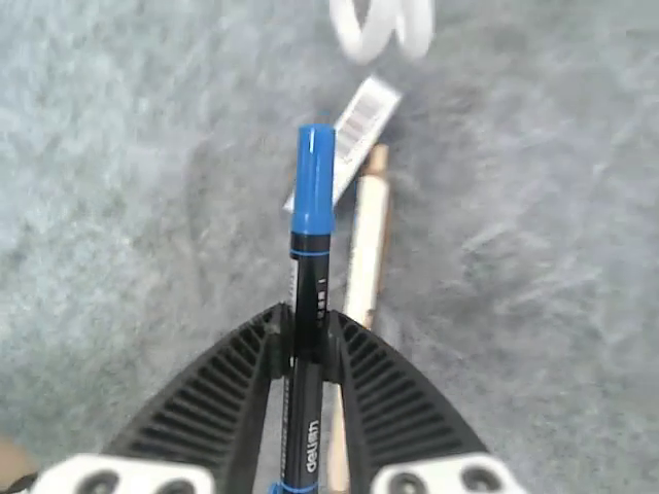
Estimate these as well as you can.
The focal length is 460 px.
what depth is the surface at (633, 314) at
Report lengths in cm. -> 19.2 centimeters
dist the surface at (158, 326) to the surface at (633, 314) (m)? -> 0.198 meters
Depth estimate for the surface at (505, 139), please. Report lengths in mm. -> 195 millimeters
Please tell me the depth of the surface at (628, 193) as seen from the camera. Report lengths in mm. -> 194 millimeters
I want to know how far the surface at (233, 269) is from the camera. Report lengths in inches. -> 7.7 inches
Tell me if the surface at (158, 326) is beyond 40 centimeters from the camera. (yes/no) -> No
